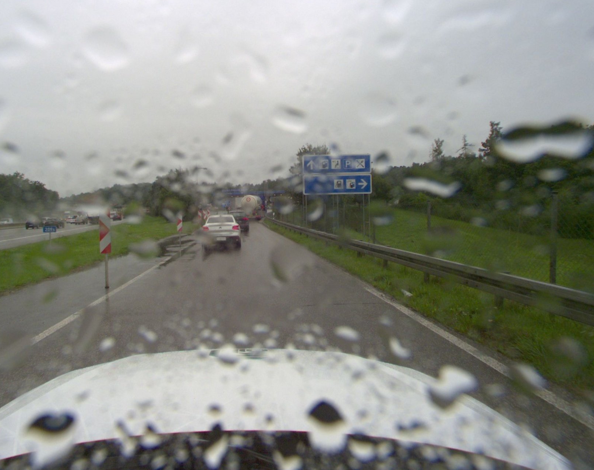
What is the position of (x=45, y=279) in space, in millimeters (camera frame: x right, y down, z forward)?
(-6430, 1136, 8210)

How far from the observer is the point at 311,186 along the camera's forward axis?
23854 mm

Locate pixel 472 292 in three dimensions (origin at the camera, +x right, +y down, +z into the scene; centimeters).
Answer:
(288, 94, 676)

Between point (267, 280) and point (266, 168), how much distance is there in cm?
1635

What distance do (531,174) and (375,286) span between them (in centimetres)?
8897

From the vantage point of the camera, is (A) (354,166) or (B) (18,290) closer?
(B) (18,290)

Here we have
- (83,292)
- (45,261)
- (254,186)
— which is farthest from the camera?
(254,186)

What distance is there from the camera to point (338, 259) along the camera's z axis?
1157cm

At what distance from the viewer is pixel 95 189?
711cm

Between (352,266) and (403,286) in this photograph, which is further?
(352,266)

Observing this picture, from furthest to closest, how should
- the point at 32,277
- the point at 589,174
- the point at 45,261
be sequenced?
the point at 589,174 → the point at 45,261 → the point at 32,277

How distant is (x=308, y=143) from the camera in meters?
43.2

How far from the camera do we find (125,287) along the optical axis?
7.32m

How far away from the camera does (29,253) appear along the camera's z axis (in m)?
12.8

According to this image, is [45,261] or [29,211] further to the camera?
[29,211]

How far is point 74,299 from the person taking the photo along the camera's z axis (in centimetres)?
673

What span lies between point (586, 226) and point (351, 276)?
53.6 m

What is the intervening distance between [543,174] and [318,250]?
8394 cm

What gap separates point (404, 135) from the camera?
23.6 m

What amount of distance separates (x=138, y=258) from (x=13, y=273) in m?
4.75

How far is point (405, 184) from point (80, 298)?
21.1m

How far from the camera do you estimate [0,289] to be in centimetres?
670

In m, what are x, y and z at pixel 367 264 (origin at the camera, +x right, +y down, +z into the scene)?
(1.82, 0.77, 10.30)
